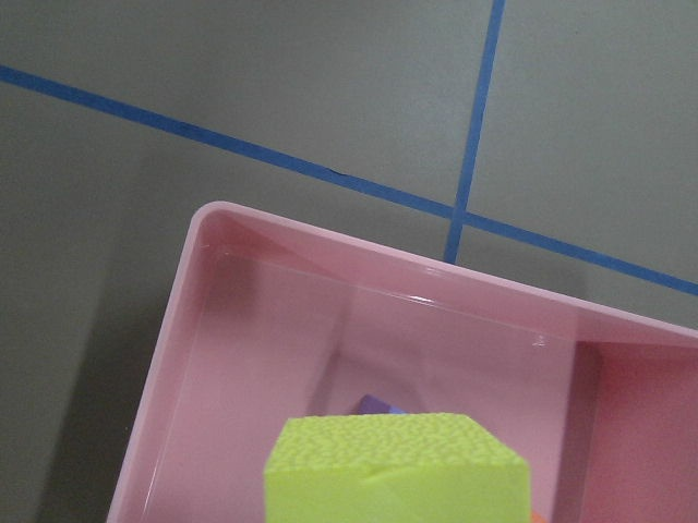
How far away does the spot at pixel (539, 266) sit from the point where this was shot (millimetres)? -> It's about 393 mm away.
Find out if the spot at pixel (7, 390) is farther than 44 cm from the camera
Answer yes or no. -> No.
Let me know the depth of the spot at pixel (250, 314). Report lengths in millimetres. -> The spot at pixel (250, 314) sits about 335 mm away.
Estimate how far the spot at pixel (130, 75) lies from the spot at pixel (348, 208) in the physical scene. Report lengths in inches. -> I get 6.8 in.
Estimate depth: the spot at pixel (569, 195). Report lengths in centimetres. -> Maybe 40.6 cm.
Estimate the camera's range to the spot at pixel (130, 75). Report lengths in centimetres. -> Close to 33.9 cm.
